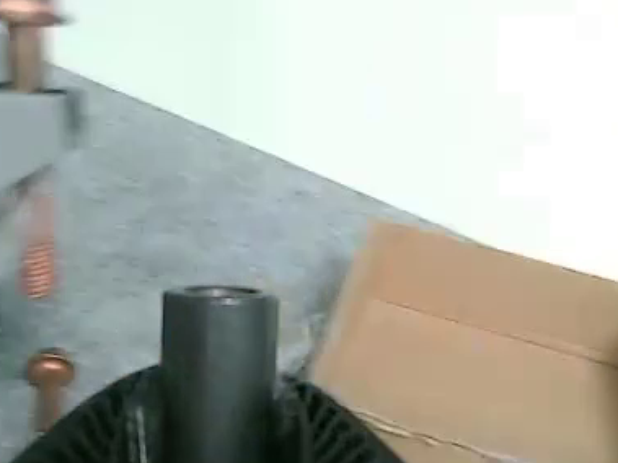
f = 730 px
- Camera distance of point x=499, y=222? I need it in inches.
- 19.2 inches or so.
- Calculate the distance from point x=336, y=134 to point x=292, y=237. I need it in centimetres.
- Roughly 11.0 centimetres in a straight line.
